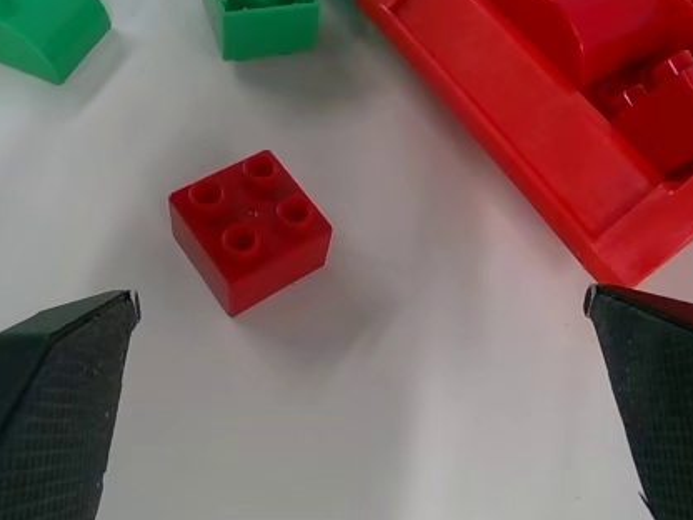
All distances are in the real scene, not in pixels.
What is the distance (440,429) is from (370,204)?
2.78 inches

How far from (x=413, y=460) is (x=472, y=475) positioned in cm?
1.5

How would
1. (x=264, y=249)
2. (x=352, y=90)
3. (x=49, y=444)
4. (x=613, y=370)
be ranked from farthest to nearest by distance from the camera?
1. (x=352, y=90)
2. (x=264, y=249)
3. (x=613, y=370)
4. (x=49, y=444)

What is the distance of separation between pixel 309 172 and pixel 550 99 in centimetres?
7.5

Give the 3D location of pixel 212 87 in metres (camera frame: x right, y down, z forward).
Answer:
(-0.045, -0.057, 0.217)

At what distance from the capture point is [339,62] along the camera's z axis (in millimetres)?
229

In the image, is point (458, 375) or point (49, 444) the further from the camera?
point (458, 375)

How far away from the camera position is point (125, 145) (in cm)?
20.2

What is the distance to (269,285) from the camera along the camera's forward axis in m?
0.178

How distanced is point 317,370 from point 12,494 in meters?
0.116

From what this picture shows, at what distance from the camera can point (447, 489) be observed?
0.544ft

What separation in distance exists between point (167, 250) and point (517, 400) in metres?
0.106

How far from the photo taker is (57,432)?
0.072m

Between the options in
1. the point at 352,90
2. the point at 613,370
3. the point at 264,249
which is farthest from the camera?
the point at 352,90

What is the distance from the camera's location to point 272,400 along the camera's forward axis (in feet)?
0.558

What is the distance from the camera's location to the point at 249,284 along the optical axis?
0.169 m

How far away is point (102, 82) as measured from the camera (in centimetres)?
21.3

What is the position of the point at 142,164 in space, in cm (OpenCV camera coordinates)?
(-6.2, -2.9, 20.0)

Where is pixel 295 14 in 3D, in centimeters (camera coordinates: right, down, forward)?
(-1.6, -8.0, 21.2)

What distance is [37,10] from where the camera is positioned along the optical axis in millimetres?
199

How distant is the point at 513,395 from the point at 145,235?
0.113 metres

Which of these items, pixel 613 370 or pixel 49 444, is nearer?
pixel 49 444
